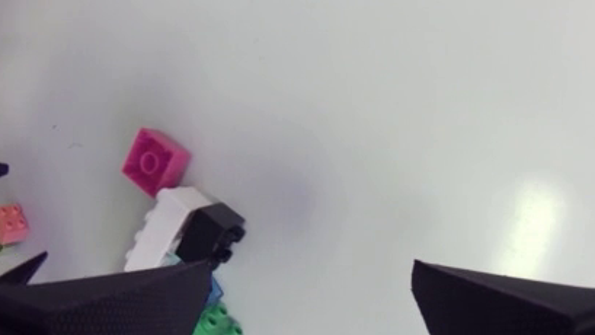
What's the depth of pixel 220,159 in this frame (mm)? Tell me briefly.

198mm, roughly.

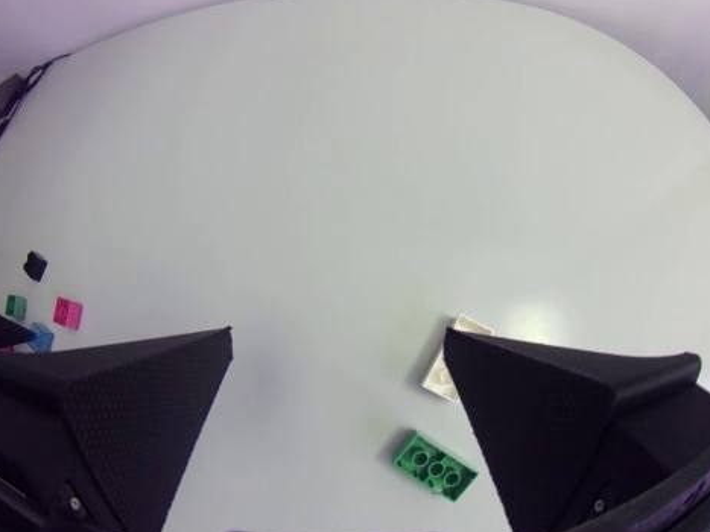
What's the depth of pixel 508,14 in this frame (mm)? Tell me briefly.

392mm, roughly.

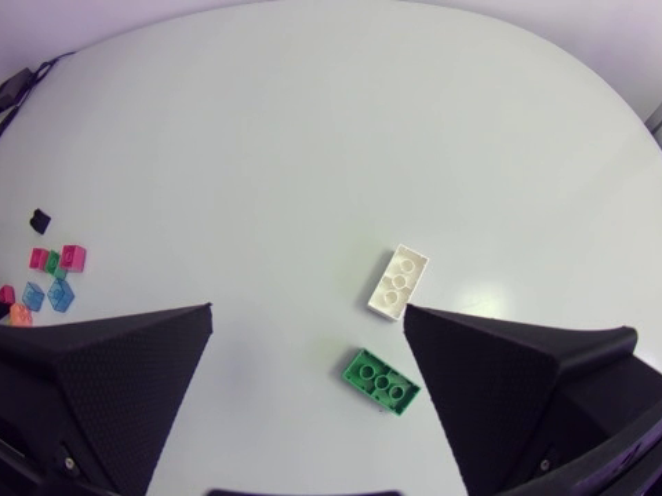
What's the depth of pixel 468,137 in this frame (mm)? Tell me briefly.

344mm, roughly.

